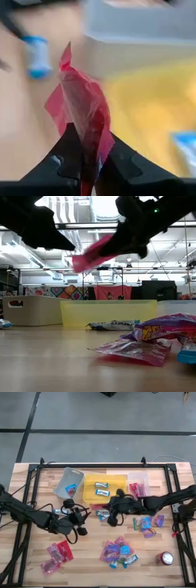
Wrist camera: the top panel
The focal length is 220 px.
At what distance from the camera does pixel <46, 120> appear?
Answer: Approx. 0.298 meters
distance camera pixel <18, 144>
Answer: Approx. 0.273 meters
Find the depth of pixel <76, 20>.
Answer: Approx. 0.463 meters
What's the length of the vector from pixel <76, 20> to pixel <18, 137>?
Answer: Approx. 0.287 meters
